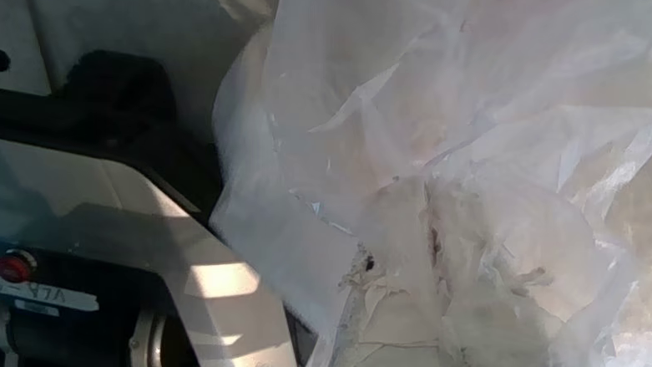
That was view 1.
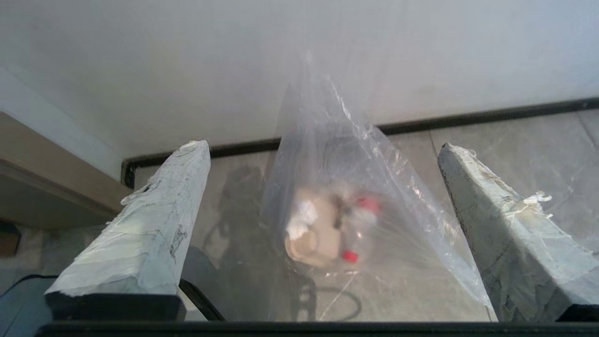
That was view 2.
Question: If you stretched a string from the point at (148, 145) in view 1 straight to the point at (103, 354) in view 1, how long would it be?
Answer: It comes to 26.9 cm.

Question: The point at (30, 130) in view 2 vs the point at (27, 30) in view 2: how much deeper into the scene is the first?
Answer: That's about 8.8 cm.

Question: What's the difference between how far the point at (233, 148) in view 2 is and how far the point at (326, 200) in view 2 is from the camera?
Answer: That's about 17.1 cm.

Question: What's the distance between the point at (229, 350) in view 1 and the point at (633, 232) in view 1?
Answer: That's roughly 47.6 cm.

